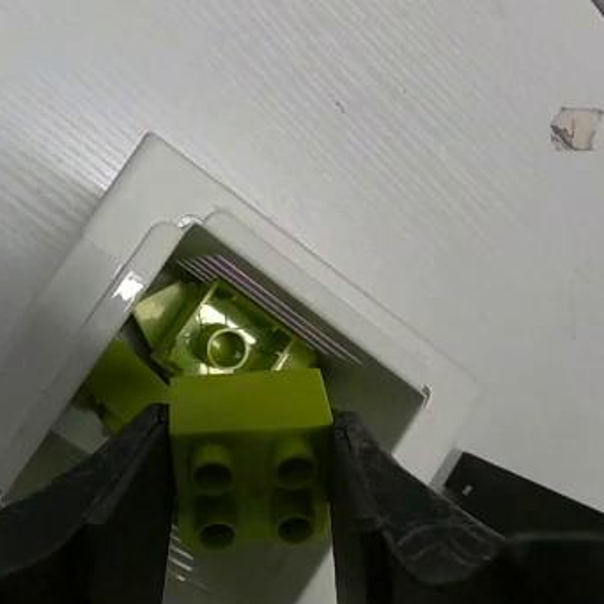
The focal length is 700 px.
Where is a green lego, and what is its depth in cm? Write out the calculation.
Pixel: (250, 433)
Edges: (248, 372), (258, 540)
Size in pixels = √((258 − 248)² + (540 − 372)²) = 168 px
Real size ≈ 3.4 cm
Depth = focal length × real size ÷ size in pixels = 700 × 3.4 ÷ 168 = 14.2 cm
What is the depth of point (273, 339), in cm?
22.2
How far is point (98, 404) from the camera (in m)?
0.229
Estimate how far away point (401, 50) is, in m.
0.306
